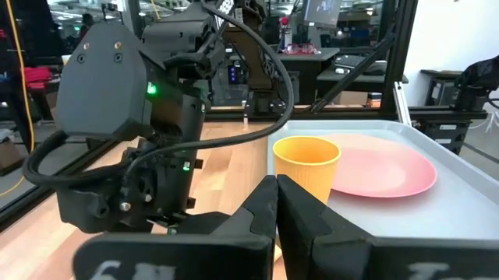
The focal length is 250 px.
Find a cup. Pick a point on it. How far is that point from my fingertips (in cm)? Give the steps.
Where the fingertips would meet: pixel (275, 186), depth ≈ 11.0 cm
Cup: pixel (306, 165), depth ≈ 26.5 cm
Forward = object depth − fingertip depth = 26.5 − 11.0 = 15.5 cm
Right of the fingertips ≈ 4.7 cm
Down from the fingertips ≈ 0.5 cm
Straight-line distance = √(forward² + right² + down²) = √(15.5² + 4.7² + 0.5²) = 16.2 cm
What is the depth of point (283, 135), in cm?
61.3
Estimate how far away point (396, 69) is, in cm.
67.5
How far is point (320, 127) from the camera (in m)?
0.654
